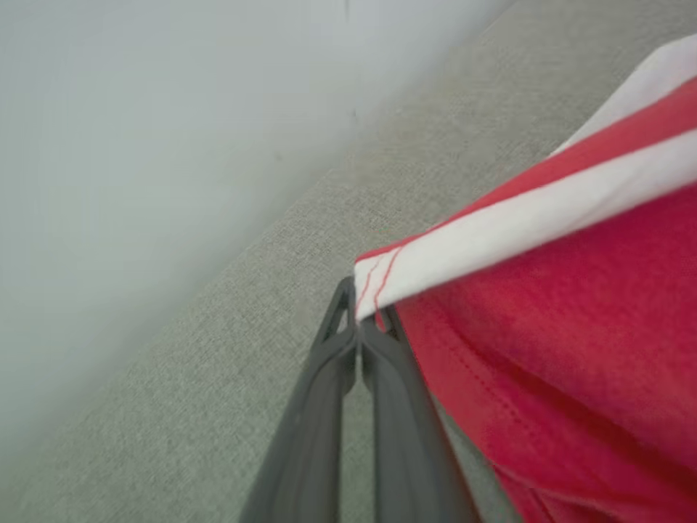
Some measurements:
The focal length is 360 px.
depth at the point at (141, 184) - 24.0 centimeters
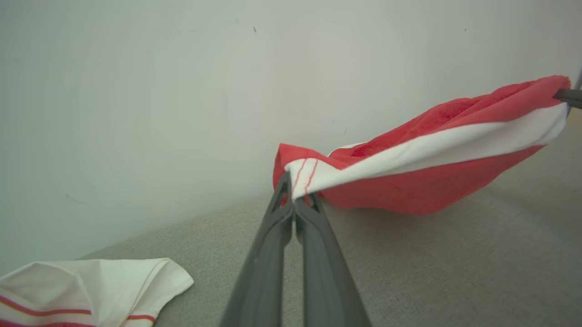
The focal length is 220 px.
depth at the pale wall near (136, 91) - 36.2 centimeters
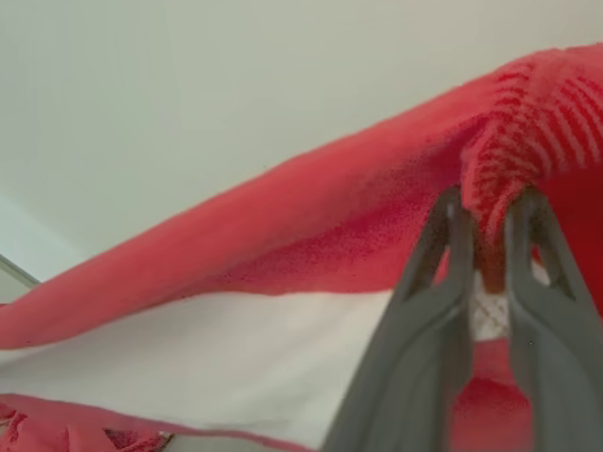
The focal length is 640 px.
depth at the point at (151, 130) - 82.0 centimeters
